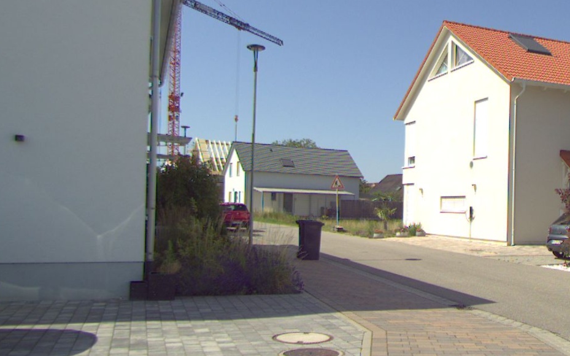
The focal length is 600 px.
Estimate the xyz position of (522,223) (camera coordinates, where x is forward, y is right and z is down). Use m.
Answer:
(20.87, 8.61, 1.57)

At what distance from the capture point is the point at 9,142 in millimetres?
9301

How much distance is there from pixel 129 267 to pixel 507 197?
15197 mm

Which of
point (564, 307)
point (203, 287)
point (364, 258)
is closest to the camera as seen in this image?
point (564, 307)

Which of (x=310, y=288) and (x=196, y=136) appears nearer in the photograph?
(x=310, y=288)

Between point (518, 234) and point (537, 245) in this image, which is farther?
point (518, 234)

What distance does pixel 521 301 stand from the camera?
9.02 m

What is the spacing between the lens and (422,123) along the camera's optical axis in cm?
2771

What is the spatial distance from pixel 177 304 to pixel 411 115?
22.2 m

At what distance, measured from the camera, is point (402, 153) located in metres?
30.0

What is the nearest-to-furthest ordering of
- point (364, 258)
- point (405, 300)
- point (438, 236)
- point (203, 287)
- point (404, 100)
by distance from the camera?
point (405, 300) → point (203, 287) → point (364, 258) → point (438, 236) → point (404, 100)

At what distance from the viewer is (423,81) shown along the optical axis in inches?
1095

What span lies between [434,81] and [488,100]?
4.81m

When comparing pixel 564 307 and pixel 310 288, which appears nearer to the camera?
pixel 564 307

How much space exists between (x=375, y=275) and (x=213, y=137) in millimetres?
70979

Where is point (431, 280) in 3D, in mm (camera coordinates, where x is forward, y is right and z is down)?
(11564, 2855, 1938)

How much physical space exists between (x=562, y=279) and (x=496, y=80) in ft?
39.0

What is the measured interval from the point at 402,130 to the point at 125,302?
74.5 ft

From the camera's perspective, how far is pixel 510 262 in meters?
14.5

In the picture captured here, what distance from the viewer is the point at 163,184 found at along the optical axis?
1652 cm

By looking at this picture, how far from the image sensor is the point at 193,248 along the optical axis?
441 inches

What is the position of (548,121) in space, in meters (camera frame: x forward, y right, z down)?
(21.18, 9.72, -2.09)

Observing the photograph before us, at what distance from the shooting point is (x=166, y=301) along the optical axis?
29.4ft
